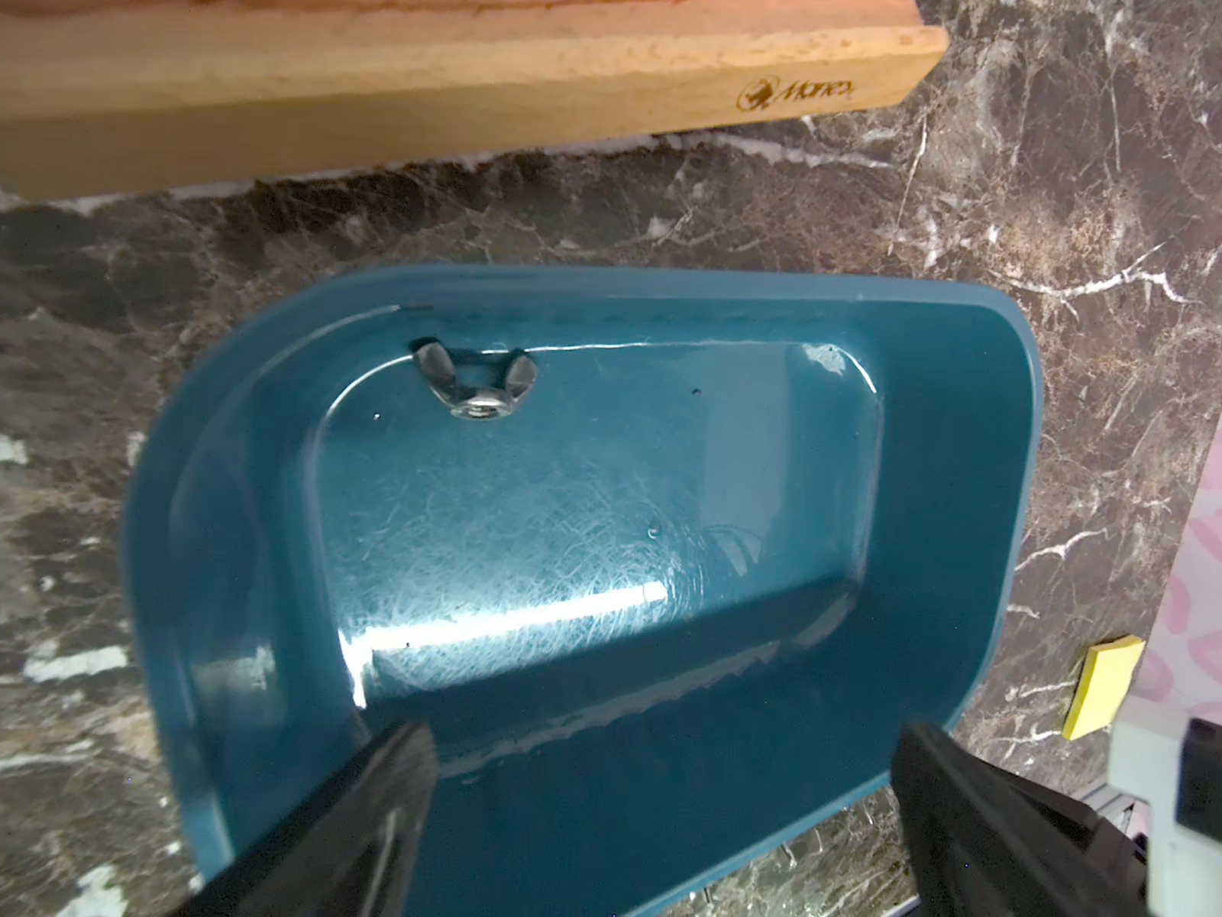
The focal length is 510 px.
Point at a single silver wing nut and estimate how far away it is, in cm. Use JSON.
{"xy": [479, 409], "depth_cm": 14.9}
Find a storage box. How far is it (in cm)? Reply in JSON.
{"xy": [937, 476], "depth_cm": 21.5}
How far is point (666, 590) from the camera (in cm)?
20.4
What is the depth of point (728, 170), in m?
0.18
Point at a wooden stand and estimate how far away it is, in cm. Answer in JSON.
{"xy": [422, 88], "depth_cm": 8.6}
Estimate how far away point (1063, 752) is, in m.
0.44
